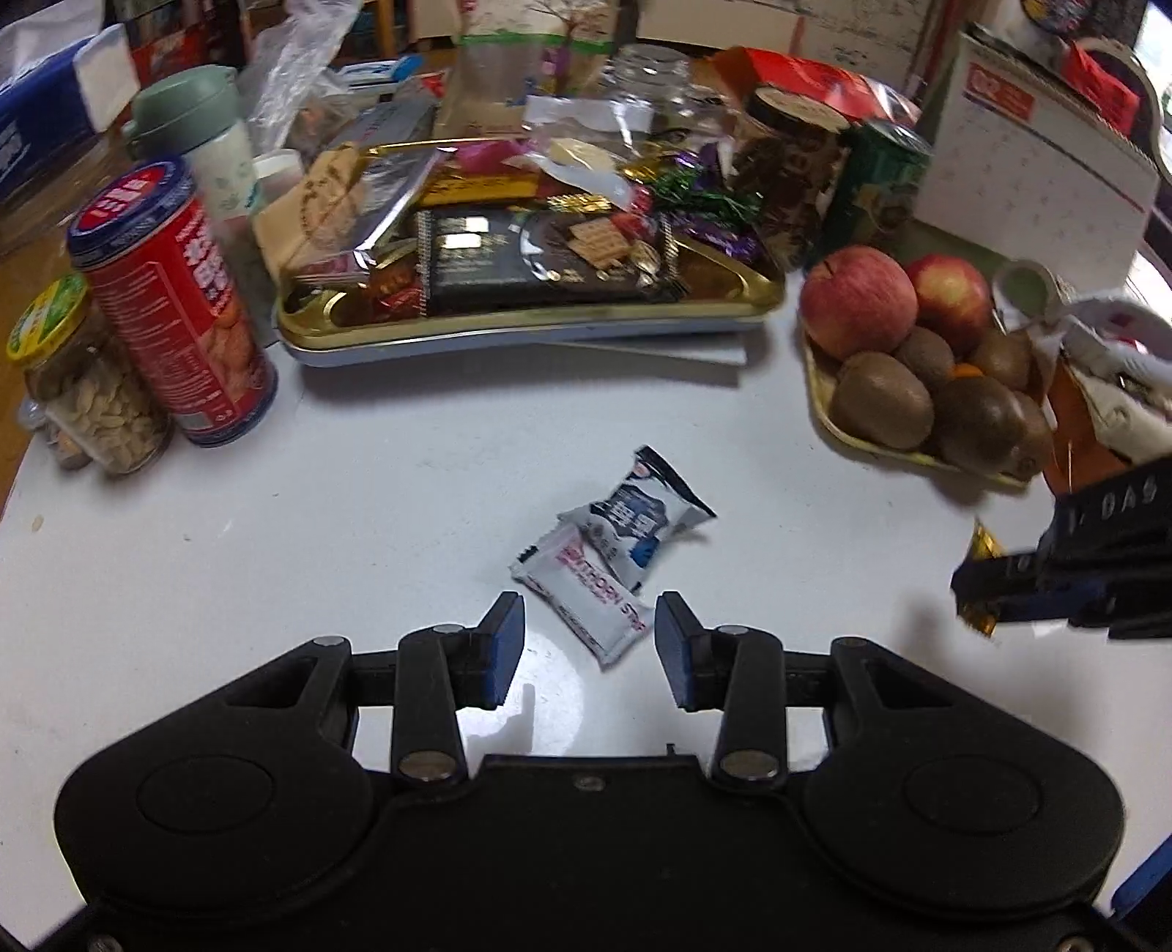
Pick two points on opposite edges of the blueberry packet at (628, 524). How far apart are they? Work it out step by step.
Real size ≈ 5.2 cm
Edges: (599, 552), (680, 476)
Apparent size = sqrt((680 - 599)^2 + (552 - 476)^2) = 111 px
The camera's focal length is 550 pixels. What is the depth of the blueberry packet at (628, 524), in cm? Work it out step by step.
Distance from the camera = focal length * real size / apparent size = 550 * 5.2 / 111 = 25.8 cm
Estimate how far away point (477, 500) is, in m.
0.269
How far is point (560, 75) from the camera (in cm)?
38.2
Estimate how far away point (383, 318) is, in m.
0.265
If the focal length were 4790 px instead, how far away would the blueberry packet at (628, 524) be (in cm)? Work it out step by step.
Distance from the camera = focal length * real size / apparent size = 4790 * 5.2 / 111 = 224.4 cm
